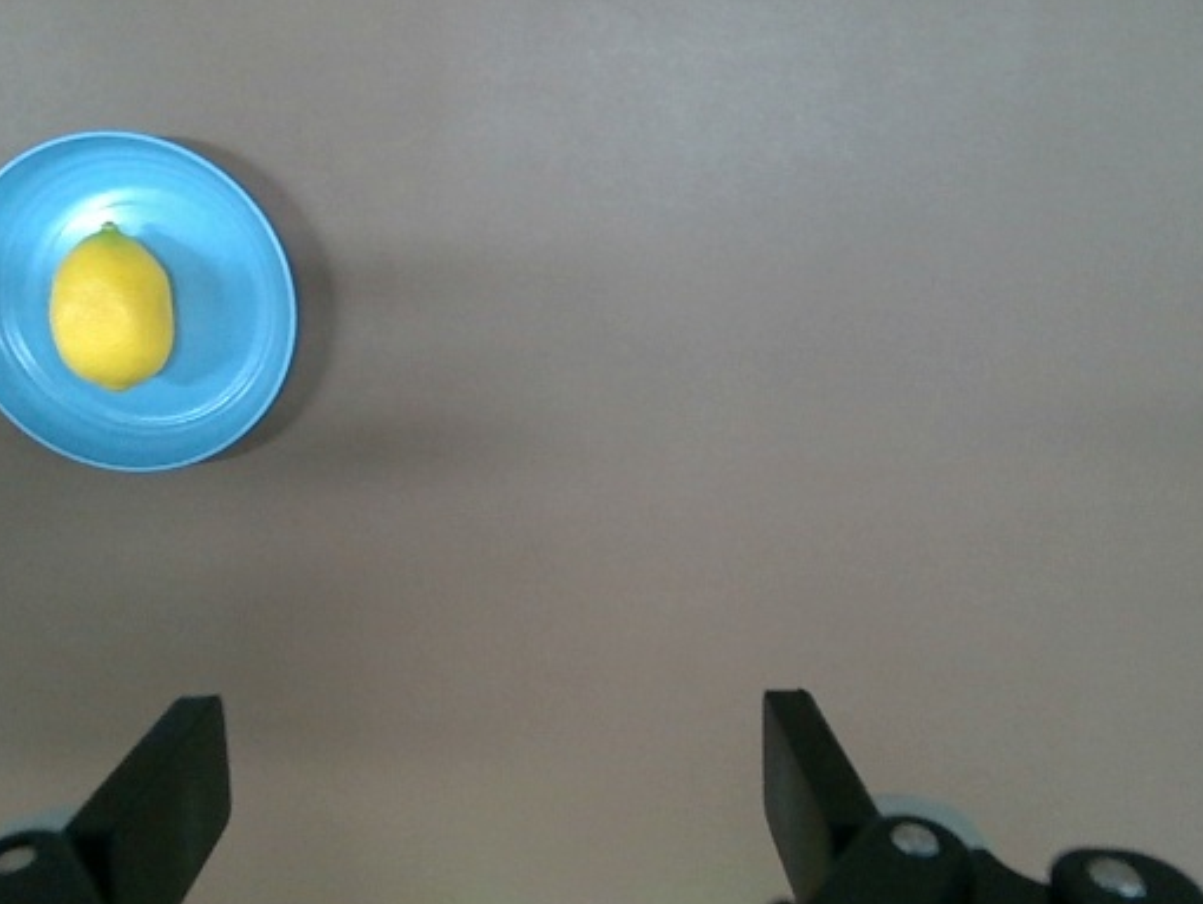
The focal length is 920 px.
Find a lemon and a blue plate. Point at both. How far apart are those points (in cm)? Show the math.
Lemon: pixel (114, 310), depth ≈ 48.8 cm
Blue plate: pixel (222, 359), depth ≈ 54.6 cm
Gap across the image ≈ 4.5 cm
Depth gap = 54.6 - 48.8 = 5.8 cm
Straight-line distance = √(gap across the image² + depth gap²) = √(4.5² + 5.8²) = 7.3 cm
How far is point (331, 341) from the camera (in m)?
0.555
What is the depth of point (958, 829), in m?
0.633
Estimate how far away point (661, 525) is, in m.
0.583
